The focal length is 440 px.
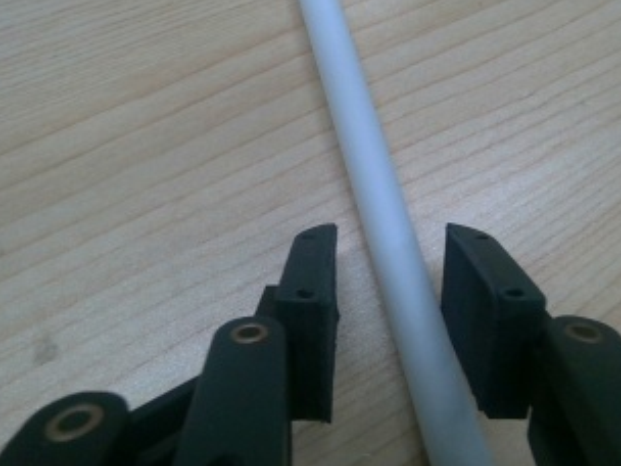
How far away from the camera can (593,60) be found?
13.5 centimetres

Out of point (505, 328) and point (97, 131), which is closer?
point (505, 328)

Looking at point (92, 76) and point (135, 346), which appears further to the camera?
point (92, 76)

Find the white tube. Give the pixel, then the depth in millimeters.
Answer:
(374,207), 106 millimeters

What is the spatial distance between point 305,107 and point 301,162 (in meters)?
0.019

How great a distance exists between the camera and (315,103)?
13.6 centimetres

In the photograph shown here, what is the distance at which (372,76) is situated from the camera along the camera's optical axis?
138 mm

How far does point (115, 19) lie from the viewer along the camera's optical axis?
0.494ft

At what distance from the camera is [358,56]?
14.0 centimetres

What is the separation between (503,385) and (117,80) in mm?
138

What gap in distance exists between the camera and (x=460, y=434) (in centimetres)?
8.1

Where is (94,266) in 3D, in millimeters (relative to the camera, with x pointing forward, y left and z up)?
(124, 58, -9)

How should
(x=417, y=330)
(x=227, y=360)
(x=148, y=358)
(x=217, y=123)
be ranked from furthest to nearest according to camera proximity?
(x=217, y=123)
(x=148, y=358)
(x=417, y=330)
(x=227, y=360)

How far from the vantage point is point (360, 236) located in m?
0.122

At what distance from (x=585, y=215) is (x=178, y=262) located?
0.114 m

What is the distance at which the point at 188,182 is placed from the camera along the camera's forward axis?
13.0cm

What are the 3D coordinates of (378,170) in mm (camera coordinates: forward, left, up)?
(116, -18, 16)
